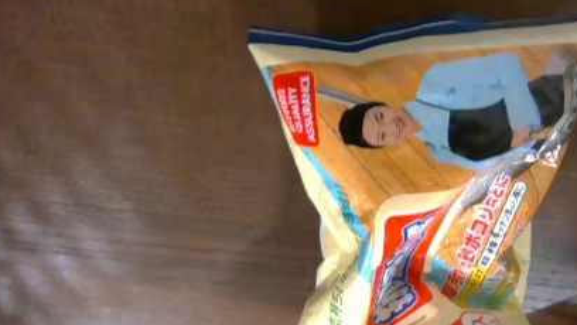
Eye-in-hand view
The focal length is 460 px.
Guess how far pixel (78, 10) is from the lens.
Answer:
Roughly 8.7 inches.
Ranking pixel (388, 27) and pixel (235, 226) by distance from the camera, which comes out farther?
Answer:
Pixel (235, 226).
Of pixel (101, 215) and pixel (430, 143), which lies nearer to the camera?
Answer:
Pixel (430, 143).
Estimate the true distance between pixel (235, 226) and pixel (388, 27).
Answer:
Roughly 4.9 inches.
Kindly provide the distance between pixel (78, 10) and pixel (101, 215).
Answer:
Roughly 4.1 inches.
Length of the straight line joining pixel (430, 143) and pixel (443, 150)?
Answer:
Roughly 0.2 inches.
From this vantage point, how far off is pixel (443, 150)?
Answer:
Roughly 6.5 inches.
